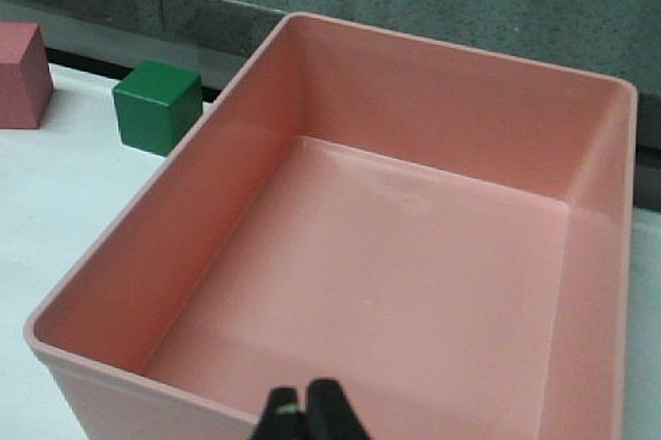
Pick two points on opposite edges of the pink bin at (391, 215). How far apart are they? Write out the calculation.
True size ~ 23.9 cm
Opposite edges: (105, 234), (624, 342)
Apparent size = sqrt((624 - 105)**2 + (342 - 234)**2) = 530 px
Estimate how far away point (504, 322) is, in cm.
43.2
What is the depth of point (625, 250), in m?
0.341
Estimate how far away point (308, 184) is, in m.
0.514
